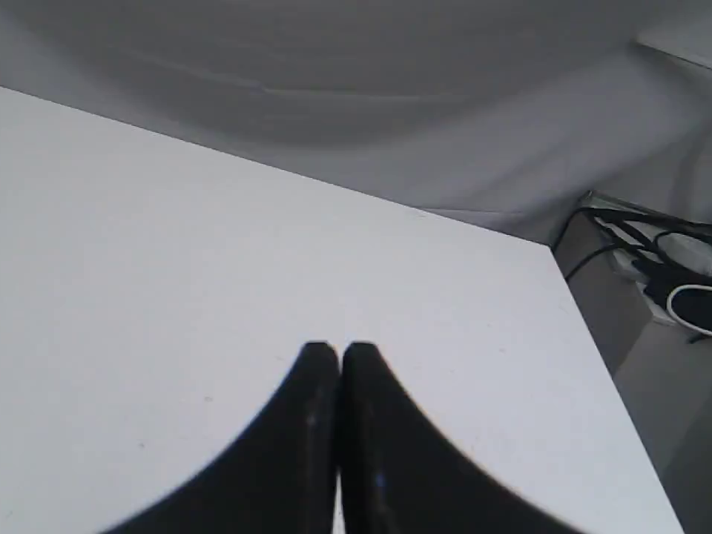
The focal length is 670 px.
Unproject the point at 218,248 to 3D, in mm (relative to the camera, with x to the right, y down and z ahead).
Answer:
(-105, -14, 515)

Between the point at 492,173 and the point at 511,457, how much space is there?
1.707 ft

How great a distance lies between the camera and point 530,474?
0.420 m

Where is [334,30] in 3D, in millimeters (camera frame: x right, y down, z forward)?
(-23, -258, 726)

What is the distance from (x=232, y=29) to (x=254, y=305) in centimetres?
37.5

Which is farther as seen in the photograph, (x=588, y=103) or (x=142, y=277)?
(x=588, y=103)

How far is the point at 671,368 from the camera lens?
872 mm

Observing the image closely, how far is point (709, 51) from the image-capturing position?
81.5 cm

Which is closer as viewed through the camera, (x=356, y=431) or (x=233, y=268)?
(x=356, y=431)

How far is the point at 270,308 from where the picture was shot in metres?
0.472

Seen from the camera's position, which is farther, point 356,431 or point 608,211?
point 608,211

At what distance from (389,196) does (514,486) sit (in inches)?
20.44

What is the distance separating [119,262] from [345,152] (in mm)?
417

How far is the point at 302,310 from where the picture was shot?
48.4cm

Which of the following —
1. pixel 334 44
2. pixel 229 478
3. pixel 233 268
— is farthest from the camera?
pixel 334 44

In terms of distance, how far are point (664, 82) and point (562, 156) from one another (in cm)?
14.6

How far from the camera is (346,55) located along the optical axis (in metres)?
0.747

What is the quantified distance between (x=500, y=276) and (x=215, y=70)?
382mm

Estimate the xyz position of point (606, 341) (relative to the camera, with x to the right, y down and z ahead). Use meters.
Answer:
(0.320, 0.095, 0.885)

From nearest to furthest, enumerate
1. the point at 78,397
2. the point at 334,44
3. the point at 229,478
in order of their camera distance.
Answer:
the point at 229,478
the point at 78,397
the point at 334,44

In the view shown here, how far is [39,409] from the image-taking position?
34.3cm

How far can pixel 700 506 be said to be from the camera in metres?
1.015

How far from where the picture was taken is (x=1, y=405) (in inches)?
13.30
